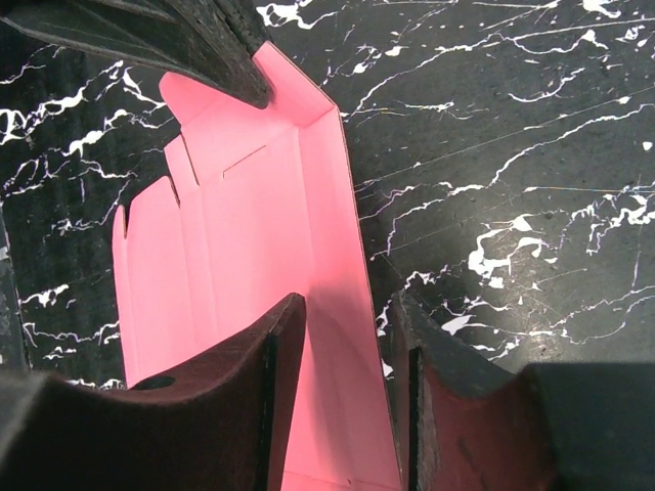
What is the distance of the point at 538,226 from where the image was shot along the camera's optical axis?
0.227 metres

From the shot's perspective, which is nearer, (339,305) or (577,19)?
(339,305)

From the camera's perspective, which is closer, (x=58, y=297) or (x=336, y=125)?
(x=336, y=125)

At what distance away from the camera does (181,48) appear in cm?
14.1

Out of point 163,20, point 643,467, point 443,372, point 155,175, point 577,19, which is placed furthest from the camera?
point 155,175

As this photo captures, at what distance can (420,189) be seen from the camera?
0.249 m

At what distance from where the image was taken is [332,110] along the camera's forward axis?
0.143 metres

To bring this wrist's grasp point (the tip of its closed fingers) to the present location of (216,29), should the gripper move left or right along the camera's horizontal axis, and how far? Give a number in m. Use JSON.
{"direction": "left", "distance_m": 0.037}

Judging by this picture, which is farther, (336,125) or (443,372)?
(336,125)

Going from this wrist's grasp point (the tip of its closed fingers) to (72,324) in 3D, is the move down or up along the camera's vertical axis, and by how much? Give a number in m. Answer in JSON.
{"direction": "down", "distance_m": 0.035}

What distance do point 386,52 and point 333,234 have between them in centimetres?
16.6

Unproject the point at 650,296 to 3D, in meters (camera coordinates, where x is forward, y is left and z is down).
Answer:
(0.208, -0.163, 0.026)

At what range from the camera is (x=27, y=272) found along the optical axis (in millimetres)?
335

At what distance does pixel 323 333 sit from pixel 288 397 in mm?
36

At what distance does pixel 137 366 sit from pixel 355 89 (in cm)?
21.7

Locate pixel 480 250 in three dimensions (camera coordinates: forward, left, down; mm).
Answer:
(236, -84, 3)

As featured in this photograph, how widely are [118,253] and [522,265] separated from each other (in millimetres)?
253

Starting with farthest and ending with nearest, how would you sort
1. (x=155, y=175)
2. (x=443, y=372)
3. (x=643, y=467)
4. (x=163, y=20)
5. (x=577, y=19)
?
(x=155, y=175) > (x=577, y=19) > (x=163, y=20) > (x=443, y=372) > (x=643, y=467)

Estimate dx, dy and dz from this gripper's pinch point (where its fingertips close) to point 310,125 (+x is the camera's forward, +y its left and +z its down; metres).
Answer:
(0.002, 0.011, -0.060)

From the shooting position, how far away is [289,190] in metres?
0.164

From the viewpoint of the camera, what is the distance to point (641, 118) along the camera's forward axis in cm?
21.4

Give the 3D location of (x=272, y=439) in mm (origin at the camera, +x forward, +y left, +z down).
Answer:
(92, 11, 40)

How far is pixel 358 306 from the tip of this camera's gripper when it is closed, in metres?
0.020

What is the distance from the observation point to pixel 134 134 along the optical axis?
0.313 metres

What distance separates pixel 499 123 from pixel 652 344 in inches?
5.45

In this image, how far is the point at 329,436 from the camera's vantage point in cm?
14.8

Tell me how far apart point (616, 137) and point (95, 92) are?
1.096 feet
